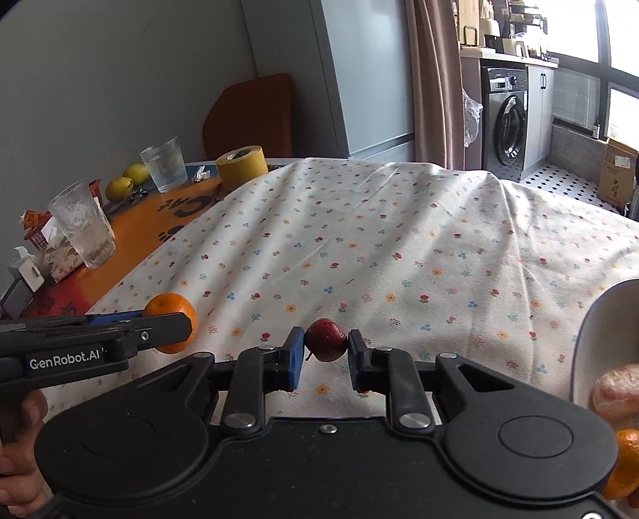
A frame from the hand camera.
- Between the white flowery tablecloth @ (x=399, y=256) and the small dark red fruit @ (x=326, y=339), which is further from where the shot was taken?
- The white flowery tablecloth.
- Tell me the distance between the camera and the point at (x=275, y=98).
- About 92.0 centimeters.
- ok so the point at (x=223, y=250) and the point at (x=554, y=137), which one is further away from the camera in this shot
- The point at (x=554, y=137).
- How far does the point at (x=263, y=97) lie from the point of view of this shot?
- About 94.7 centimeters.
- Depth reading at the point at (x=340, y=363)?
- About 18.8 centimeters.
- Report the depth value at the point at (x=225, y=103).
- About 104.1 centimeters.
- Please determine how far apart the point at (x=554, y=137) and the small dark red fruit @ (x=326, y=339) are.
- About 278.1 centimeters.
